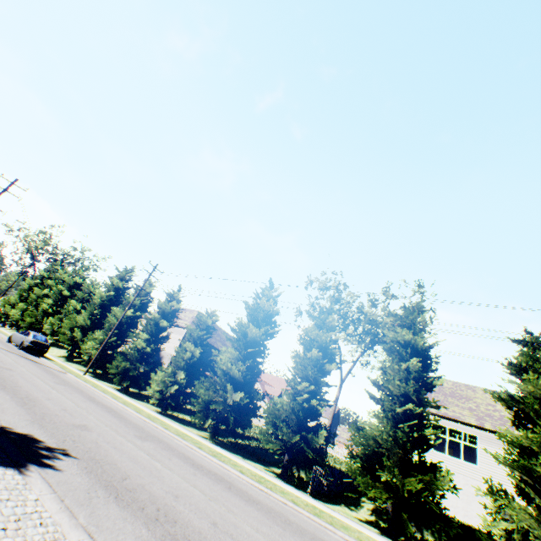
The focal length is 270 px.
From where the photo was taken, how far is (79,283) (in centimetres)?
3997

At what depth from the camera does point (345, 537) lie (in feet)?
30.3

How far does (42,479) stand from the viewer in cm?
505

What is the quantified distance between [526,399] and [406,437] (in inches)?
217

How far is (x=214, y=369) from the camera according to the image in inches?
1515

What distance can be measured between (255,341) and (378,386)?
8.93 m

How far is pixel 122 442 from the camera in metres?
9.44

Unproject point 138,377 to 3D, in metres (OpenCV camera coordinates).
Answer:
(-11.71, 9.47, 23.95)

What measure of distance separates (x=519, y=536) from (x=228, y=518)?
37.4 ft

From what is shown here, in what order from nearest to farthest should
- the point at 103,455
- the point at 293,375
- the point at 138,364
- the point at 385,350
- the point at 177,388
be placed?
1. the point at 103,455
2. the point at 385,350
3. the point at 293,375
4. the point at 177,388
5. the point at 138,364

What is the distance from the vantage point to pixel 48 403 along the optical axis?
1045 cm

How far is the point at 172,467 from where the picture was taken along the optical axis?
9000mm

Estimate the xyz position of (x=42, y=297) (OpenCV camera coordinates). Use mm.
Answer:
(-34214, 4126, 40625)

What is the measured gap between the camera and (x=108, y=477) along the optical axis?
633 centimetres

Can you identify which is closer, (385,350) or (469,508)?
(385,350)

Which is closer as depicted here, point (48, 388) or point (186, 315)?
point (48, 388)

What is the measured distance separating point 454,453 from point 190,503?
31442 mm

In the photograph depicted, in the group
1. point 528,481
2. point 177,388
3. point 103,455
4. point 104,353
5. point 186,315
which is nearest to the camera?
point 103,455

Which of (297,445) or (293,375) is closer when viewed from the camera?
(297,445)

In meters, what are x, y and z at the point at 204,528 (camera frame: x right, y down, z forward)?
(-1.41, 5.56, 5.82)

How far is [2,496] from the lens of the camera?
4125mm

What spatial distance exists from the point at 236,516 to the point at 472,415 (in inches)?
879

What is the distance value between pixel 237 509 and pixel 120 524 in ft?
13.9
